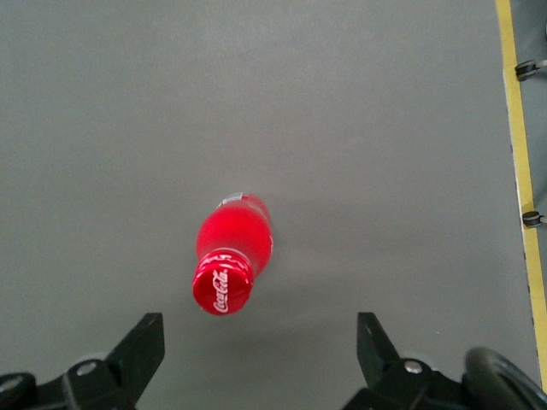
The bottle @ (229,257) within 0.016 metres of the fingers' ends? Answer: No.
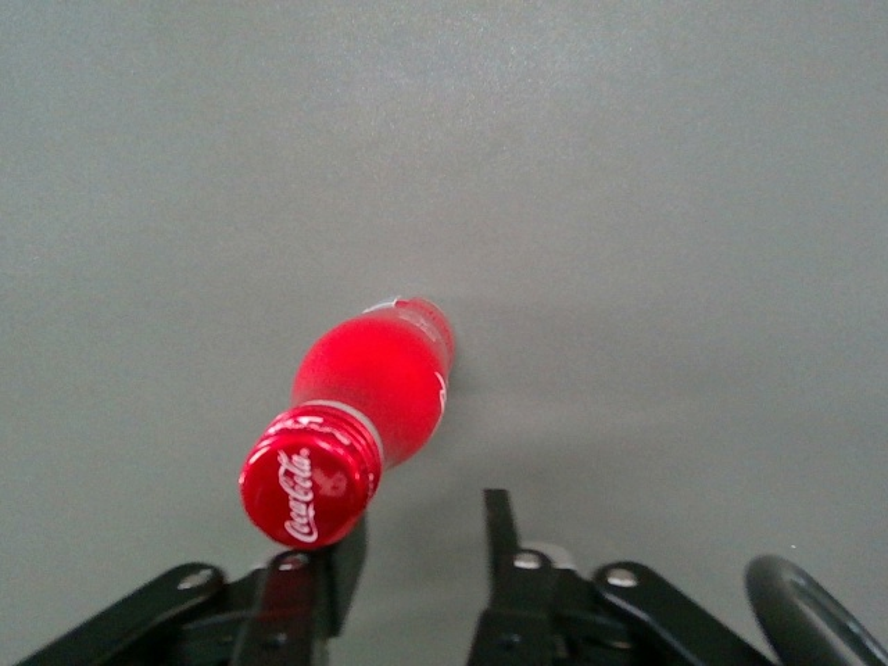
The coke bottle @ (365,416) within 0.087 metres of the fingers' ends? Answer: Yes.
